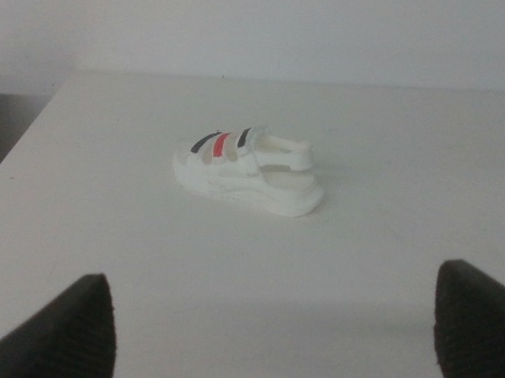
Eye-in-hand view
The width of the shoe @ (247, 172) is 6.1 cm.
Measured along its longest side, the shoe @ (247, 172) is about 10.6 cm.
